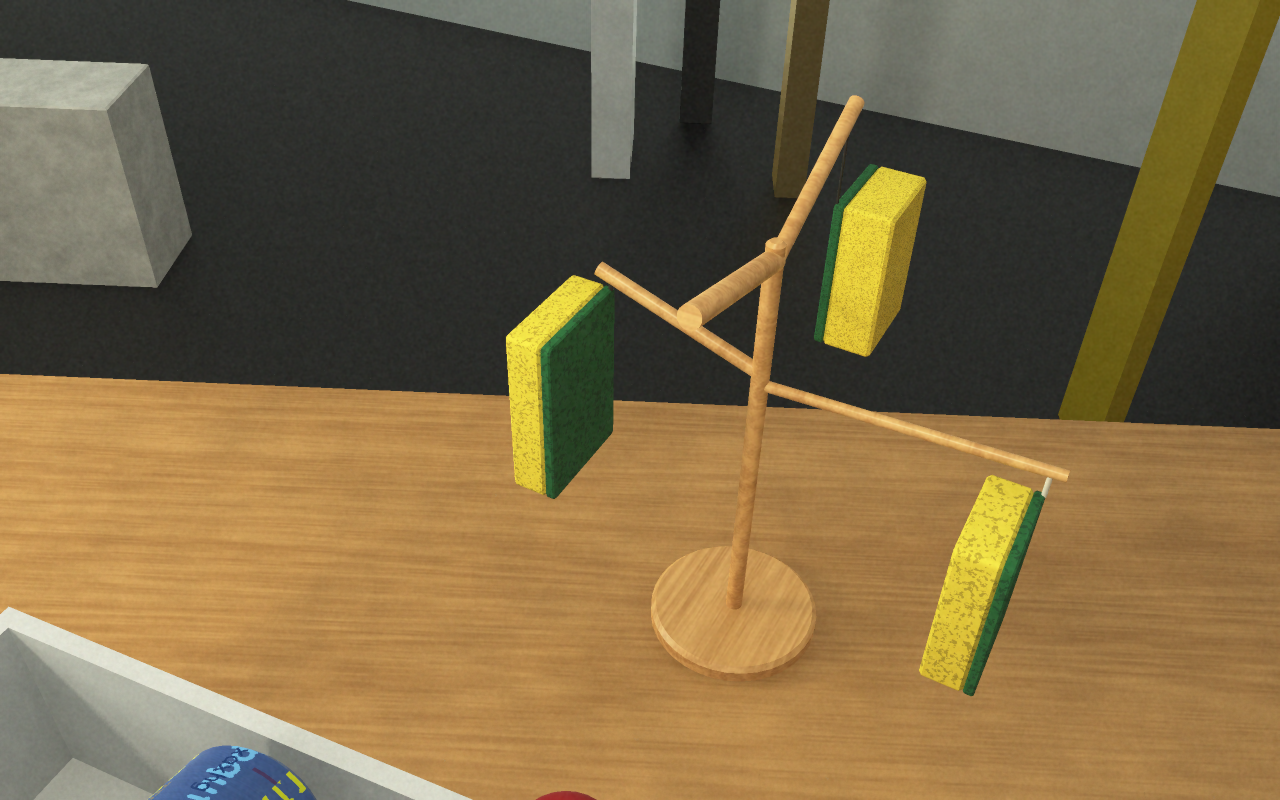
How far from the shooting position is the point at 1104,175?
322.2cm

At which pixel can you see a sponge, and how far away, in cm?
[561, 384], 63.4 cm

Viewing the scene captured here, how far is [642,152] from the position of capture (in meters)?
3.258

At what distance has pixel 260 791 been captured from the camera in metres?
0.490

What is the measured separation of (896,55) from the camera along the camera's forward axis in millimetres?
3381

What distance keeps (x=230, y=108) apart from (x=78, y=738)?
121.96 inches

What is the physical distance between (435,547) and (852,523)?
0.994ft

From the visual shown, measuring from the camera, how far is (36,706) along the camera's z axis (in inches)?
24.72

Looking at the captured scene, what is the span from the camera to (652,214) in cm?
298.7

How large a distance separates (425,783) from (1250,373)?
2467 millimetres

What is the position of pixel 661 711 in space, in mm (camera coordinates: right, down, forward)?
(13, 193, 706)

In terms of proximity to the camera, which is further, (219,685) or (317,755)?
(219,685)

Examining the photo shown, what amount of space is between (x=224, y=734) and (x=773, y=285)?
14.03 inches

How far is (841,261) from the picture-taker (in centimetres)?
68.2

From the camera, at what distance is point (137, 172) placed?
2532 millimetres

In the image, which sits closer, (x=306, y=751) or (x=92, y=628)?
(x=306, y=751)

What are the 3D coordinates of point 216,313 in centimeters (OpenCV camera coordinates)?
(-96.2, -19.6, 258.9)

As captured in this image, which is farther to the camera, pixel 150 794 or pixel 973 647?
pixel 150 794
